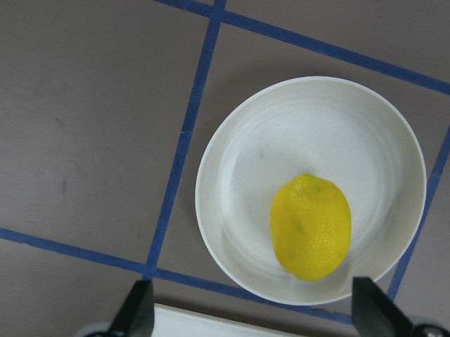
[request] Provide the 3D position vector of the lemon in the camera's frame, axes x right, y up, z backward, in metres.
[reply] 0.062, -0.032, -0.242
